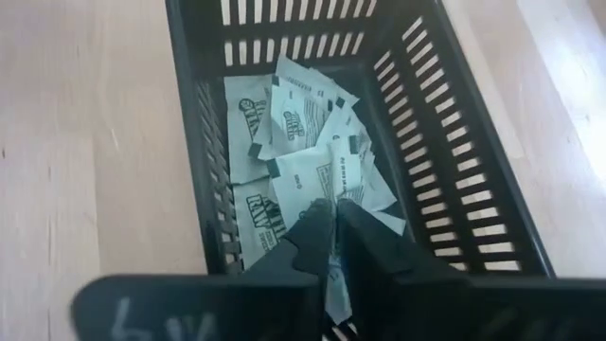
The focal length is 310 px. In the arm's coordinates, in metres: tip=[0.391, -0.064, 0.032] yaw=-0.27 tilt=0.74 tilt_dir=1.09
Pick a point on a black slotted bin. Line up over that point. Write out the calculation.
Black slotted bin: pixel (454, 142)
Going straight down, the gripper lands at: (309, 238)
Error right in the image ≈ 0.056 m
Error up in the image ≈ 0.036 m
Image right, in the arm's axes = (cos(yaw), sin(yaw)) = (cos(-0.27), sin(-0.27)) = (0.964, -0.267)
Image up, in the arm's axes = (-sin(yaw), cos(yaw)) = (0.267, 0.964)
Move = error right * image right + error up * image up = 0.056 * (0.964, -0.267) + 0.036 * (0.267, 0.964) = (0.064, 0.020) m
Target = tip + move = (0.391, -0.064) + (0.064, 0.020) = (0.455, -0.044) m
Distance to move = sqrt(0.064^2 + 0.020^2) = 0.067 m
Lined up to begin with (within 0.02 m)? 0.067 >= 0.02, so no
